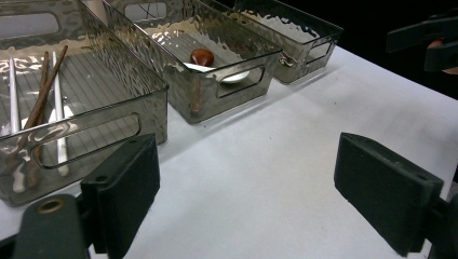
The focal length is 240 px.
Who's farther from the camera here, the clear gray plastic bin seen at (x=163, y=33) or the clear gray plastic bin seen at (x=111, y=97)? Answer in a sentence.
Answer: As for the clear gray plastic bin seen at (x=163, y=33) and the clear gray plastic bin seen at (x=111, y=97), the farther away is the clear gray plastic bin seen at (x=163, y=33).
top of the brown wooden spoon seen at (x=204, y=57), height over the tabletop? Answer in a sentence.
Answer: The top of the brown wooden spoon seen at (x=204, y=57) is 0.9 inches above the tabletop.
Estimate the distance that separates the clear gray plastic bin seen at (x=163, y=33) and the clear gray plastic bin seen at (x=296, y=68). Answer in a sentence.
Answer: Between the clear gray plastic bin seen at (x=163, y=33) and the clear gray plastic bin seen at (x=296, y=68), the distance is 10.8 inches.
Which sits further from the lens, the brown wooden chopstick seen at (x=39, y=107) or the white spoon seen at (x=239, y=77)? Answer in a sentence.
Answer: Between the white spoon seen at (x=239, y=77) and the brown wooden chopstick seen at (x=39, y=107), the greater distance from the camera belongs to the white spoon.
